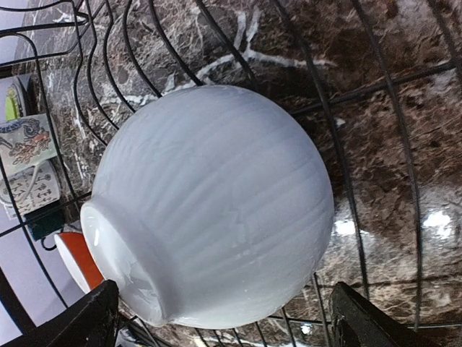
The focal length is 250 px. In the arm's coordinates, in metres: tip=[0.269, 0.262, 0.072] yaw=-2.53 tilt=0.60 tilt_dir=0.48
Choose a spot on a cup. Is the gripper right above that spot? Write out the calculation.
Cup: pixel (26, 142)
Going straight down, the gripper lands at: (225, 299)
Error right in the image ≈ -0.356 m
Error up in the image ≈ 0.026 m
Image right, in the arm's axes = (cos(yaw), sin(yaw)) = (cos(-2.53), sin(-2.53)) = (-0.819, -0.574)
Image up, in the arm's axes = (-sin(yaw), cos(yaw)) = (0.574, -0.819)
Move = error right · image right + error up · image up = -0.356 · (-0.819, -0.574) + 0.026 · (0.574, -0.819) = (0.306, 0.183) m
New position = tip + move = (0.269, 0.262) + (0.306, 0.183) = (0.575, 0.445) m
Length of the move = √(0.306² + 0.183²) = 0.357 m
Lined up (within 0.02 m)? 0.357 ≥ 0.02, so no
